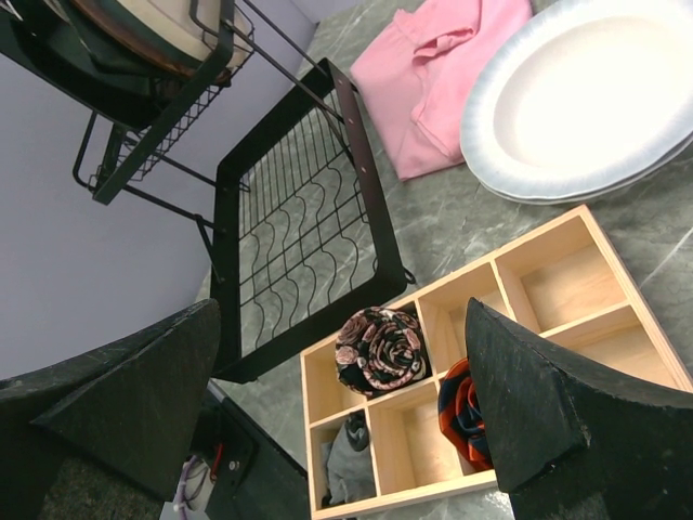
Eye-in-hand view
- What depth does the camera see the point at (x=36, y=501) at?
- The depth of the point at (x=36, y=501) is 6.9 centimeters.
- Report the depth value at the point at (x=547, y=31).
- Seen from the camera, the point at (x=547, y=31) lies at a depth of 39.7 centimeters.
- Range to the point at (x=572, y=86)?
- As far as I can tell, the point at (x=572, y=86) is 38.6 centimeters from the camera.
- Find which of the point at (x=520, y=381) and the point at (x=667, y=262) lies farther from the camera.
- From the camera's viewpoint, the farther of the point at (x=520, y=381) and the point at (x=667, y=262) is the point at (x=667, y=262).
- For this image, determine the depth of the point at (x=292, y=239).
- The distance from the camera to the point at (x=292, y=239) is 60.2 centimeters.
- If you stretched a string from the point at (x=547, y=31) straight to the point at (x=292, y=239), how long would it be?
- Between the point at (x=547, y=31) and the point at (x=292, y=239), the distance is 38.7 centimeters.
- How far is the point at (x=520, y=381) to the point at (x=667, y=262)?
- The segment joining the point at (x=520, y=381) and the point at (x=667, y=262) has a length of 28.5 centimeters.
